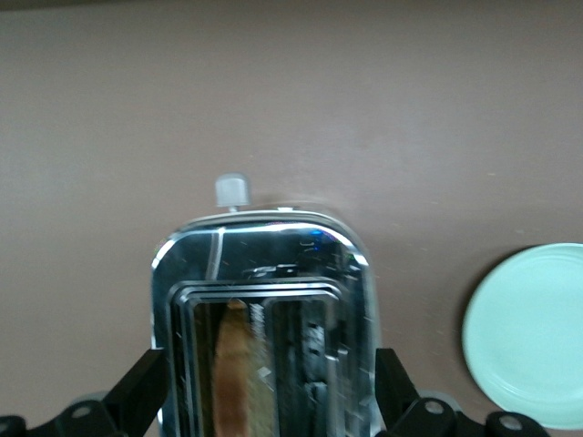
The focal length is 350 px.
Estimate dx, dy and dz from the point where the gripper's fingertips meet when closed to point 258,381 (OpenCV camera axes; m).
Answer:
(-0.014, 0.044, 0.069)

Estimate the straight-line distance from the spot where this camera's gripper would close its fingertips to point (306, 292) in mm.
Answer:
66

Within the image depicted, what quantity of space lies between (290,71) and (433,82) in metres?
0.157

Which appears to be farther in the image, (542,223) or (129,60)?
(129,60)

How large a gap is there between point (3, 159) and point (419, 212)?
1.657 ft

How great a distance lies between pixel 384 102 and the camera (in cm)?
38.8

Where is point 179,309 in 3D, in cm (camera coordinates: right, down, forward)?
(-7.5, 5.8, 23.1)

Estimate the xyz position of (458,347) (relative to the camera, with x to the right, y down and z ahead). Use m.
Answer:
(0.187, 0.142, 0.398)

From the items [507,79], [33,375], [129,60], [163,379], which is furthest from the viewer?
[33,375]

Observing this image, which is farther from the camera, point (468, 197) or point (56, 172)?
point (56, 172)

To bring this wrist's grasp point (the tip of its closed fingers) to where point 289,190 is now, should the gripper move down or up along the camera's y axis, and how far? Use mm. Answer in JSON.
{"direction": "up", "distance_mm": 98}

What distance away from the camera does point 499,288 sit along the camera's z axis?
0.375m

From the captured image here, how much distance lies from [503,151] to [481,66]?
0.309 feet

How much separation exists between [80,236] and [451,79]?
468 mm

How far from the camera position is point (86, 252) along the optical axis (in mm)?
431

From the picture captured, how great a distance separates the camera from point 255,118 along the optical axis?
40.2 cm

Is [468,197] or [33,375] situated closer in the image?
[468,197]

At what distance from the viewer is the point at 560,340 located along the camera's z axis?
380mm

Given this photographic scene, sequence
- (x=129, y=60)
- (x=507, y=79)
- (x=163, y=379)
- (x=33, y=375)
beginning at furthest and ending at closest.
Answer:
(x=33, y=375), (x=129, y=60), (x=507, y=79), (x=163, y=379)

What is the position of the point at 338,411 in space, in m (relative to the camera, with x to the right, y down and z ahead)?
(0.029, 0.124, 0.230)

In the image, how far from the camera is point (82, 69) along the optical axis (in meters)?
0.416

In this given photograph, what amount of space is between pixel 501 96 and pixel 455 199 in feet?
0.395

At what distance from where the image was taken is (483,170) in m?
0.384

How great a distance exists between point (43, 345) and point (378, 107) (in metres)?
0.503

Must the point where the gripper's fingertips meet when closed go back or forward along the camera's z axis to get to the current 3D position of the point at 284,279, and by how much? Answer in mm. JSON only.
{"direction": "forward", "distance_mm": 60}

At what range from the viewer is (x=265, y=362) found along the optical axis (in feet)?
0.764

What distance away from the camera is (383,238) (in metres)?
0.398
